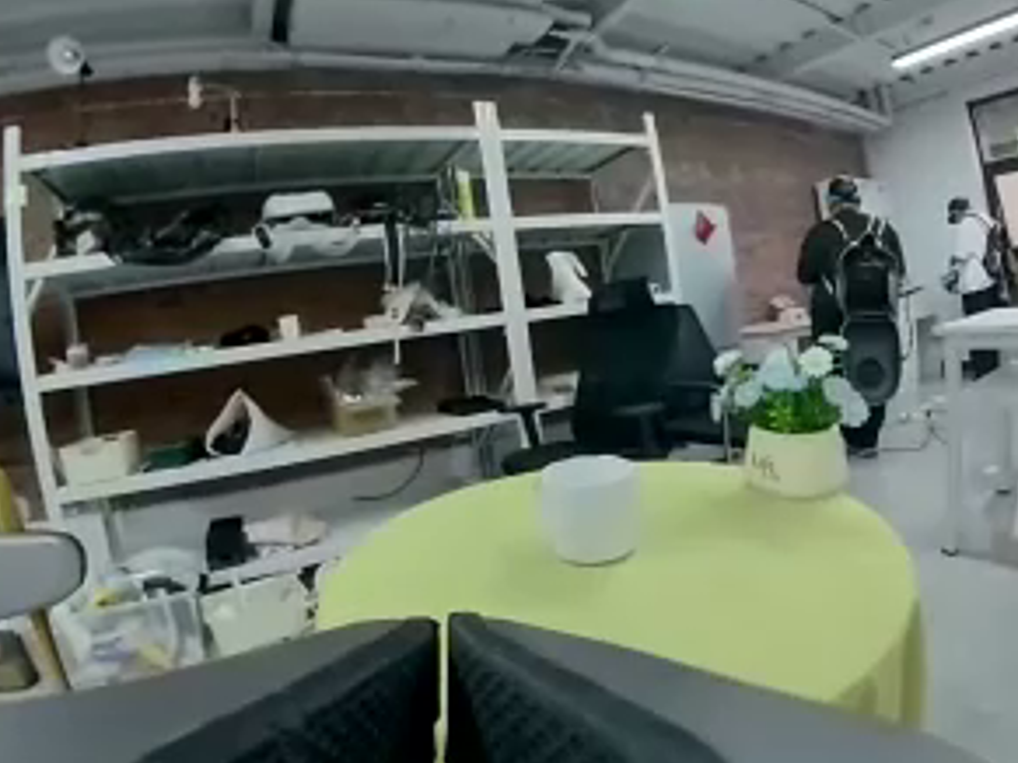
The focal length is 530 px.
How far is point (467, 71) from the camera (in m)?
3.049
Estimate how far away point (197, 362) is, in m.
2.001
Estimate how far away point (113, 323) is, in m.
2.432
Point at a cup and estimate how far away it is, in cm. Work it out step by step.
Location: (596, 505)
Edges: (543, 511), (638, 511)
Size in the image = 638 - 543 = 95 px
Real size ≈ 10.0 cm
Depth = focal length * real size / size in the image = 530 * 10.0 / 95 = 55.8 cm
